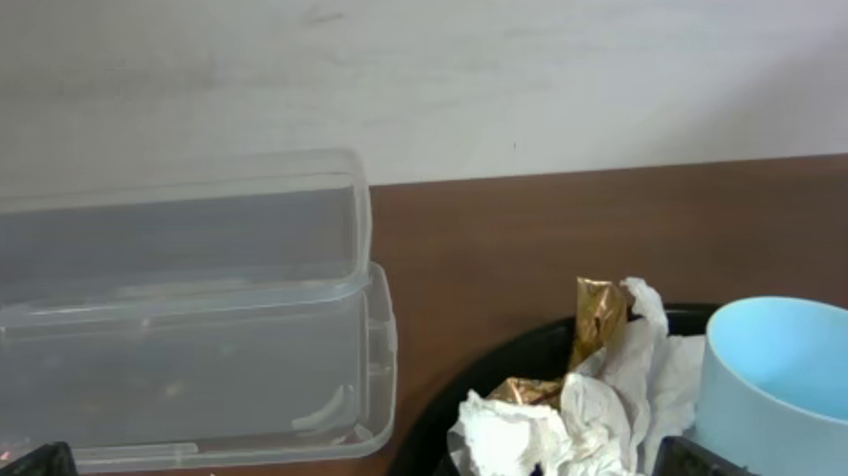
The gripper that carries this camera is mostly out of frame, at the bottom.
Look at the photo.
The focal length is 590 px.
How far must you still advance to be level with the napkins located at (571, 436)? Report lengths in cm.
13.7
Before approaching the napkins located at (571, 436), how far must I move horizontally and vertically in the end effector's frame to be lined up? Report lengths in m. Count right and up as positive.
[0.093, -0.118]
